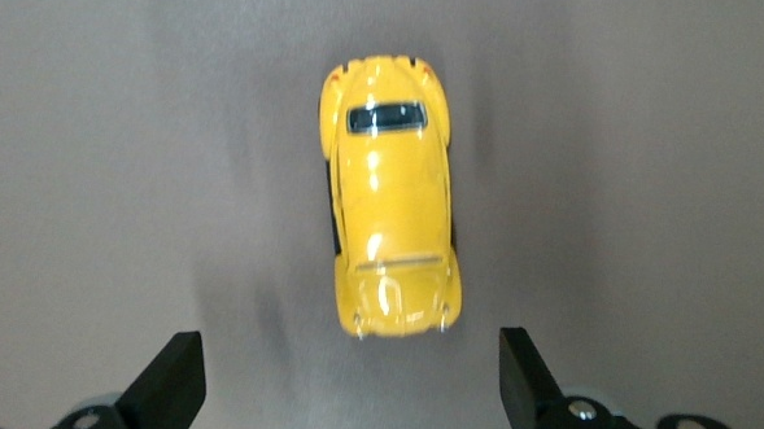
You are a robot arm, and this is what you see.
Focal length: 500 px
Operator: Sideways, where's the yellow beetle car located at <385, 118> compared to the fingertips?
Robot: 1.1 centimeters right, approximately.
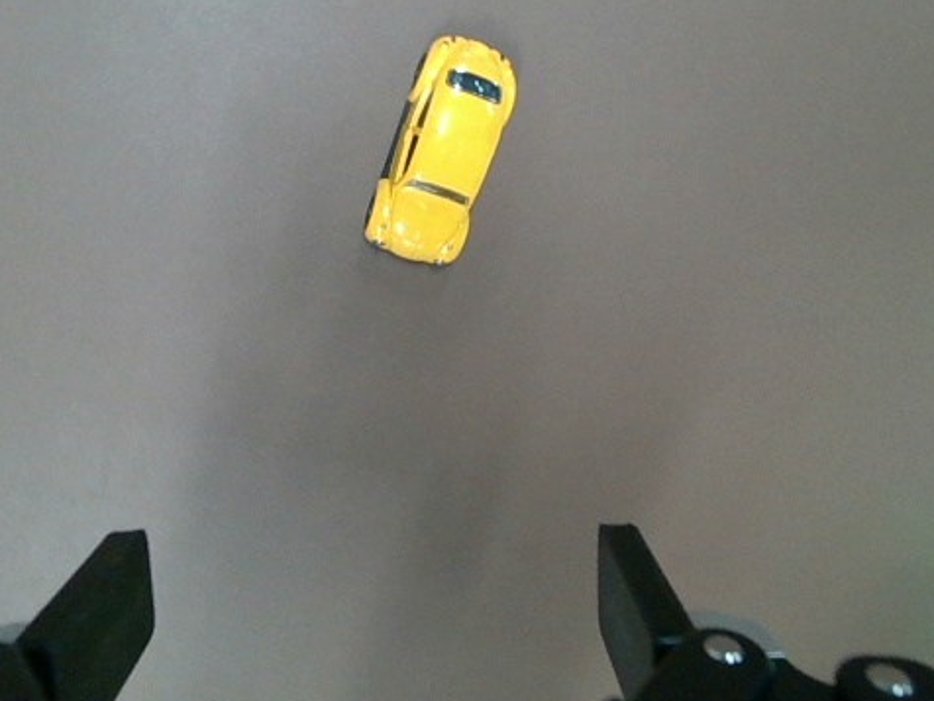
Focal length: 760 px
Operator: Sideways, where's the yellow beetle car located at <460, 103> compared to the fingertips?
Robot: 2.6 centimeters right, approximately.
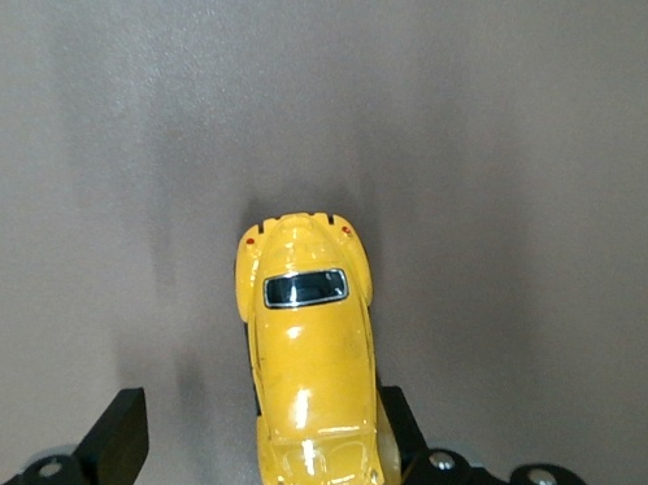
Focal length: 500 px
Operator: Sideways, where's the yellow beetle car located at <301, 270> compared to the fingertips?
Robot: 1.3 centimeters right, approximately.
